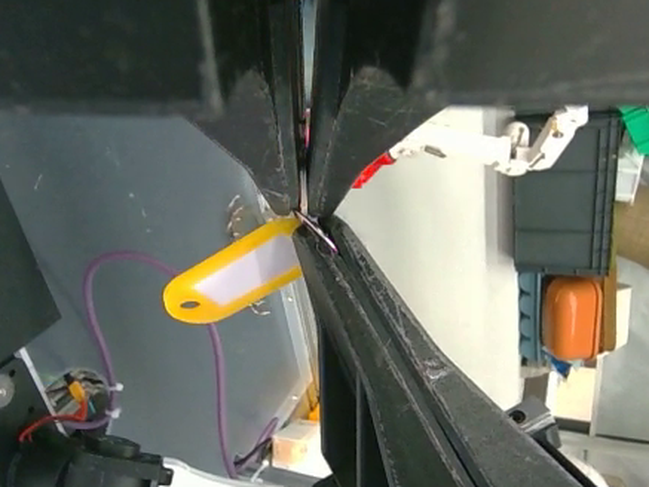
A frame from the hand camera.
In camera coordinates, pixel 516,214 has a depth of 7.5 feet.
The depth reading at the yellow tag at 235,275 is 0.5 feet.
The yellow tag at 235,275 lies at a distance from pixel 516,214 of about 7.5 feet.
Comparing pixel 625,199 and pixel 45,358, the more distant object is pixel 625,199.
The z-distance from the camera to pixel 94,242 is 1.8 feet.
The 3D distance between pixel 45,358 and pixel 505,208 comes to 7.1 feet.
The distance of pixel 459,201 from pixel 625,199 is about 2.0 feet.
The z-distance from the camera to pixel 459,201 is 8.1 feet.
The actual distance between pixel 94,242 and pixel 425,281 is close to 7.4 feet.
